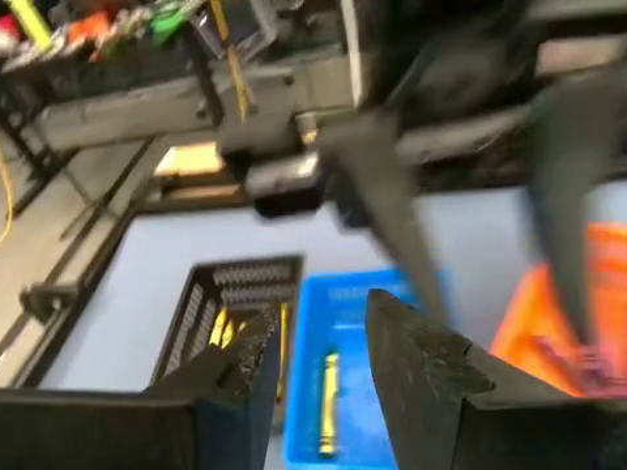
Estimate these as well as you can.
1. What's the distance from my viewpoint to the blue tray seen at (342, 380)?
336 mm
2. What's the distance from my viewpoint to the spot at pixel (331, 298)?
354 mm
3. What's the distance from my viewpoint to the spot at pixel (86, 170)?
2520 mm
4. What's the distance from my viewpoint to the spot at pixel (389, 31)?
153 mm
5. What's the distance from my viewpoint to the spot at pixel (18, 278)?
1877 mm
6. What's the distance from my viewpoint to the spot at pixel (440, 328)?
83 mm
